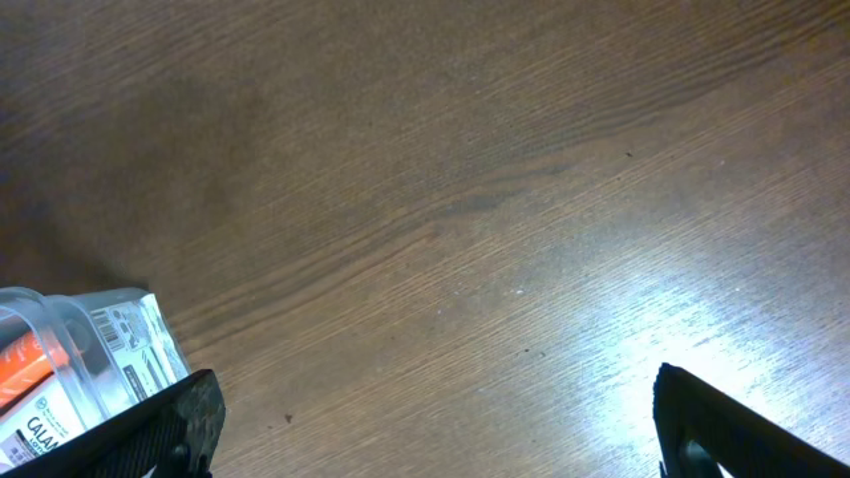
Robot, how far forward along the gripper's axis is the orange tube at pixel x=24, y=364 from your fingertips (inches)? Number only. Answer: 4.8
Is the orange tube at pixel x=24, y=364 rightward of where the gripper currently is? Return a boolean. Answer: False
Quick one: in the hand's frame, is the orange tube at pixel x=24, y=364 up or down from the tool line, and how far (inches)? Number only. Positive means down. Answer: 3.9
